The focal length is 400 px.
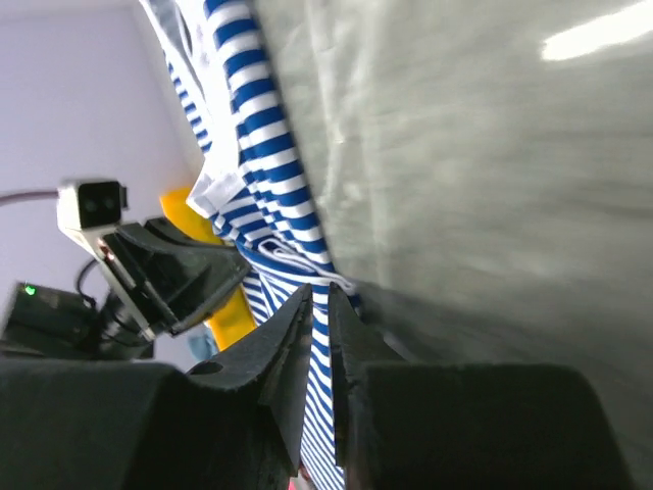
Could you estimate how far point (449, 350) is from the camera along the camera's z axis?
3.72 inches

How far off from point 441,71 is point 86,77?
0.828 m

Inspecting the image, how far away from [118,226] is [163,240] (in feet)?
0.123

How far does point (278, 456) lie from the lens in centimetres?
9.8

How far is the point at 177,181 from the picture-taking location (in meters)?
0.788

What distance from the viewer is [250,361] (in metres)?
0.079

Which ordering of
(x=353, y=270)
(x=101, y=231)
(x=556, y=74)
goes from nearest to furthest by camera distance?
(x=556, y=74) → (x=353, y=270) → (x=101, y=231)

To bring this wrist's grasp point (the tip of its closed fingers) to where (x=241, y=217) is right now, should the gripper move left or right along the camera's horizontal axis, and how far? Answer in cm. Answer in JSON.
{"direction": "left", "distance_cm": 4.1}

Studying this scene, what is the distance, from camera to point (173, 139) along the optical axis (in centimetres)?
77.1

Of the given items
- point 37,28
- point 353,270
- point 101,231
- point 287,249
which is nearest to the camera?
point 353,270

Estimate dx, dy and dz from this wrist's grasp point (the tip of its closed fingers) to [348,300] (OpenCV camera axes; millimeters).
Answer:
(10, 0, -19)

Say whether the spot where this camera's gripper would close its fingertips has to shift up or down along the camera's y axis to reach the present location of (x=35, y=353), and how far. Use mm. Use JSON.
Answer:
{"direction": "down", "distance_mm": 76}

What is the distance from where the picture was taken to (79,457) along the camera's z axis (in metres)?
0.030

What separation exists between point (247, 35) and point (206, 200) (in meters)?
0.086

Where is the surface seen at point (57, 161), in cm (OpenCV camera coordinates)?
(-49.6, -14.5, 71.0)

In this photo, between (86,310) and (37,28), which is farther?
(37,28)

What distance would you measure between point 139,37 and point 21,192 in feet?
1.135

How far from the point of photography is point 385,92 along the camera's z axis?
82mm

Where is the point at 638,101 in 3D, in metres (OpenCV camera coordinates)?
(0.031, -0.015, 0.041)

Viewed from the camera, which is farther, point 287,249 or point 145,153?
point 145,153

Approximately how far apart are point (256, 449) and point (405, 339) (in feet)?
0.184

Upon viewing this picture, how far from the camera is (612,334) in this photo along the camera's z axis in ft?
0.175

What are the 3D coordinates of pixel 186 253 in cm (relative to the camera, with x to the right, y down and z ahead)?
(-11.8, 0.9, 31.9)

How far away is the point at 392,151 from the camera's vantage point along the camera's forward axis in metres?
0.087

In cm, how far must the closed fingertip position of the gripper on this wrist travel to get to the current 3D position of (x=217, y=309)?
21.1

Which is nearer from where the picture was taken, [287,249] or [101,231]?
[287,249]

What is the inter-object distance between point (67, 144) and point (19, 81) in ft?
0.386
